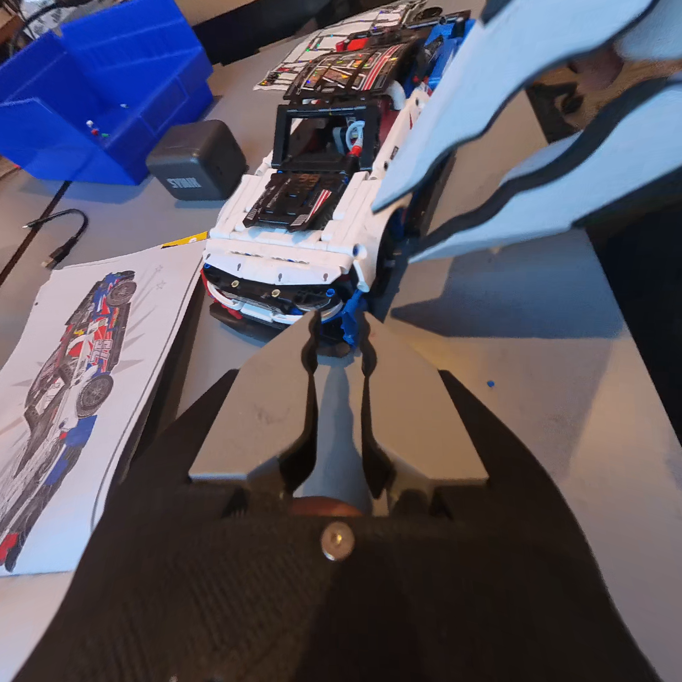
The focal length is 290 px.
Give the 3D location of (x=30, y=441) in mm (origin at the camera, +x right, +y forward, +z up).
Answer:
(-222, 204, -72)

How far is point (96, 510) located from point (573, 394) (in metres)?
0.246

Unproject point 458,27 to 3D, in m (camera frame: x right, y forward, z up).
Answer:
(0.089, 0.217, 0.238)

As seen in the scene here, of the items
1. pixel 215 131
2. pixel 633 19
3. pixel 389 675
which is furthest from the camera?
pixel 215 131

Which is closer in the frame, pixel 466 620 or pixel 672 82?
pixel 466 620

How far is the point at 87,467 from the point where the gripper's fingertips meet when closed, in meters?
0.170

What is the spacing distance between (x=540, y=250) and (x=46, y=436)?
0.353 metres

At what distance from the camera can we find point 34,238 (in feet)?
1.225

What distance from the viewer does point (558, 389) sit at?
14.3cm

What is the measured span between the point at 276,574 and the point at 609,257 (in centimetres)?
22.4

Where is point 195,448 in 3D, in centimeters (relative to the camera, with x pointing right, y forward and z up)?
(-3.5, 7.0, -2.6)

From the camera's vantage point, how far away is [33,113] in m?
0.291

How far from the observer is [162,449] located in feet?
0.227

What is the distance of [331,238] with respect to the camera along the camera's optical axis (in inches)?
6.13

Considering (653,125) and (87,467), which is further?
(87,467)

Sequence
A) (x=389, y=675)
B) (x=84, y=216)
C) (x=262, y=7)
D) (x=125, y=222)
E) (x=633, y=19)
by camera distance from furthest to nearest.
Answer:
(x=262, y=7) > (x=84, y=216) > (x=125, y=222) > (x=633, y=19) > (x=389, y=675)

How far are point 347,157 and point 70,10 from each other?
90.6 centimetres

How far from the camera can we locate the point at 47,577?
154 millimetres

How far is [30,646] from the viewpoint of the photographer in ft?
0.434

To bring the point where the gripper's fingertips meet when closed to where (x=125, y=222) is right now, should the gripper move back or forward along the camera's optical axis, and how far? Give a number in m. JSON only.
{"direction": "forward", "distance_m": 0.178}

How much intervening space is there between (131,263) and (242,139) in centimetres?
19.5

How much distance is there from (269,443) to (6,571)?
21.1cm

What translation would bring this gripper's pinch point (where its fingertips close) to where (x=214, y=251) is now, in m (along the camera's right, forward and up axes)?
(-0.080, 0.030, 0.042)

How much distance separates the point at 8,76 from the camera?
414mm

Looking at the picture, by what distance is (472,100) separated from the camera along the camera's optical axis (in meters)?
0.093

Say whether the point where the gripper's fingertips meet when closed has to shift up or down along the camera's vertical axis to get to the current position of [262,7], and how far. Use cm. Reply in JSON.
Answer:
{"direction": "up", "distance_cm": 48.3}

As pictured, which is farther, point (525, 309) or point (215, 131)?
point (215, 131)
